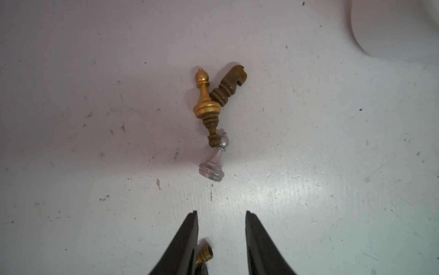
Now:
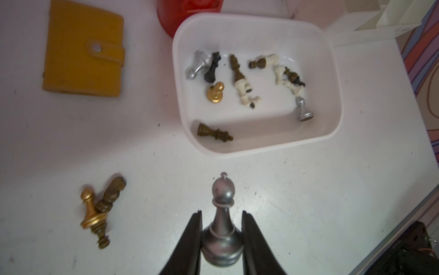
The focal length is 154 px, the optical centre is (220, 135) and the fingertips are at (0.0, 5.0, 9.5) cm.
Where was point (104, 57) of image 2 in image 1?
out of view
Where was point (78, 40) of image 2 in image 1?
out of view
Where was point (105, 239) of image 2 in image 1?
[216, 136]
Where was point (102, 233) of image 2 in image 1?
[214, 128]
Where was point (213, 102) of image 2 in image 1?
out of view
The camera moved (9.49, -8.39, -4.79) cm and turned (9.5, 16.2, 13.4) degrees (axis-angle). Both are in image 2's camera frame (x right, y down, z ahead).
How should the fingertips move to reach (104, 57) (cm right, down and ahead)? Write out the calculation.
Same point in image 1: out of view, so can't triangulate
Depth by eye: about 19.1 cm
Right of the camera: about -14.4 cm
Down from the camera: about -9.0 cm
Offset = (right, down, depth) - fingertips = (-14.4, -9.0, 19.1) - (0.0, 5.0, 9.5) = (-14.4, -14.0, 9.6) cm
Would closing now pinch that exact spot? no
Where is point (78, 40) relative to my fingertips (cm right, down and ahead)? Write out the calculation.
Same point in image 1: out of view, so can't triangulate
Depth by eye: about 18.6 cm
Right of the camera: about -17.2 cm
Down from the camera: about -10.8 cm
Offset = (right, down, depth) - fingertips = (-17.2, -10.8, 18.6) - (0.0, 5.0, 9.5) = (-17.2, -15.8, 9.1) cm
Would closing now pinch that exact spot? no
